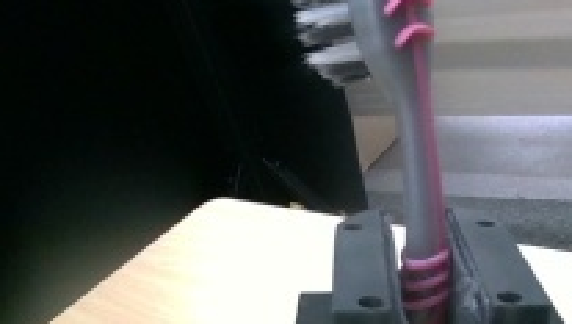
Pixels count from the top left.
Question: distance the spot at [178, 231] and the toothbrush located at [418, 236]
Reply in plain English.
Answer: Going straight from the spot at [178, 231] to the toothbrush located at [418, 236] covers 0.60 metres.

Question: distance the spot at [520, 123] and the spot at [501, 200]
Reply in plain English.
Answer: Going straight from the spot at [520, 123] to the spot at [501, 200] covers 0.23 metres.

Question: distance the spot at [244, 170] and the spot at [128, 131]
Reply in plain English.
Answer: Going straight from the spot at [244, 170] to the spot at [128, 131] covers 0.34 metres.

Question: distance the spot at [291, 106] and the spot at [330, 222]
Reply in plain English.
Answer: Going straight from the spot at [291, 106] to the spot at [330, 222] covers 1.07 metres.

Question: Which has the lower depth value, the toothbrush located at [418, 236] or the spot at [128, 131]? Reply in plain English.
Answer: In this photo, of the toothbrush located at [418, 236] and the spot at [128, 131], the one closer to the camera is the toothbrush located at [418, 236].

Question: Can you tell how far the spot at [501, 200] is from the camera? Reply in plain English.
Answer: The distance from the camera to the spot at [501, 200] is 1.66 metres.

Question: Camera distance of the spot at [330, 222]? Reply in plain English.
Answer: From the look of it, the spot at [330, 222] is 0.57 metres from the camera.

